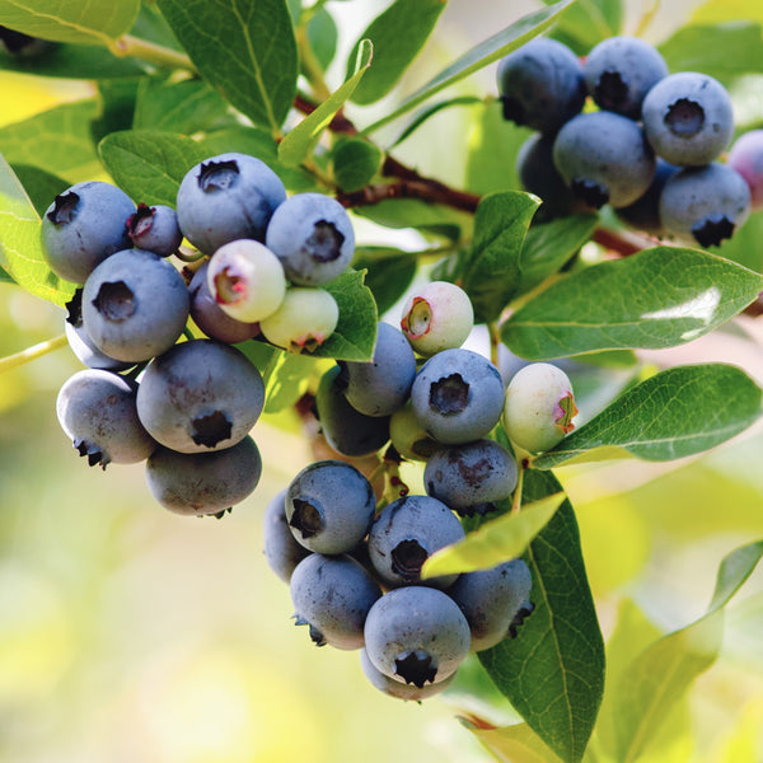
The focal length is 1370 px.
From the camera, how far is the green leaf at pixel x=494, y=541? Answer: 0.160 meters
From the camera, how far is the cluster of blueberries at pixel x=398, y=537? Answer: 0.188 meters
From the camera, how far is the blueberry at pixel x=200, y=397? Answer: 0.178 meters
